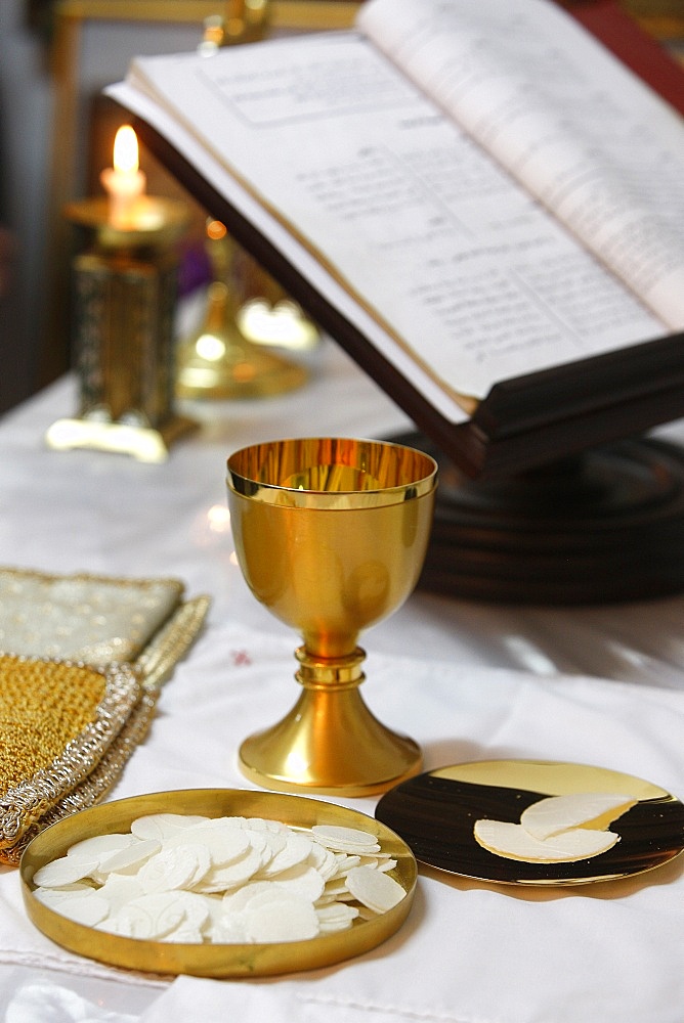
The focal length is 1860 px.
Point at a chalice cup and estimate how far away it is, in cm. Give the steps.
Position in the image: (332, 593)
Opposite edges: (329, 437), (329, 793)
Apparent span = 793 − 437 = 356 px
True span ≈ 14.1 cm
Distance from the camera = focal length × true span ÷ apparent span = 1860 × 14.1 ÷ 356 = 73.7 cm
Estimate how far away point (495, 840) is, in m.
0.696
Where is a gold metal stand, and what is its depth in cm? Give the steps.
Position in the image: (124, 331)
Opposite edges: (120, 452), (140, 198)
Apparent span = √((140 − 120)² + (452 − 198)²) = 255 px
True span ≈ 16.1 cm
Distance from the camera = focal length × true span ÷ apparent span = 1860 × 16.1 ÷ 255 = 117.4 cm
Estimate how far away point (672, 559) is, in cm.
94.1
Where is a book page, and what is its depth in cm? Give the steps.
Position in the image: (399, 209)
Opposite edges: (150, 57), (596, 352)
Apparent span = √((596 − 150)² + (352 − 57)²) = 535 px
True span ≈ 27.4 cm
Distance from the camera = focal length × true span ÷ apparent span = 1860 × 27.4 ÷ 535 = 95.3 cm
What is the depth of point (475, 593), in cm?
93.2
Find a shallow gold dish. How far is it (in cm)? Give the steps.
Position in the image: (213, 951)
Opposite edges: (23, 884), (413, 890)
Apparent span = √((413 − 23)² + (890 − 884)²) = 390 px
True span ≈ 13.5 cm
Distance from the camera = focal length × true span ÷ apparent span = 1860 × 13.5 ÷ 390 = 64.4 cm
